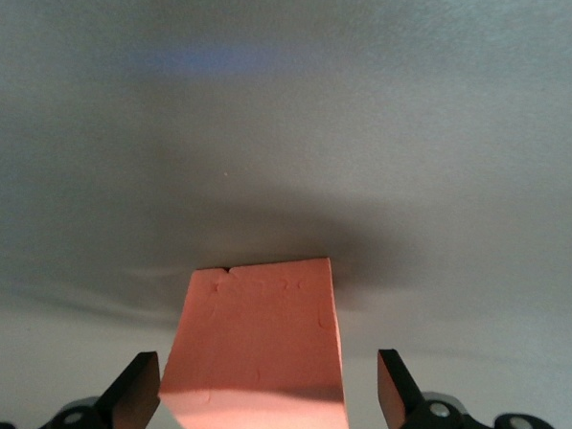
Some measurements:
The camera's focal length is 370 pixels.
Q: How far into the scene is point (519,240), counting from the camera?
A: About 0.151 m
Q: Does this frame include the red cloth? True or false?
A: False
Q: Please estimate how far point (348,347) lies from point (177,233).
A: About 0.110 m
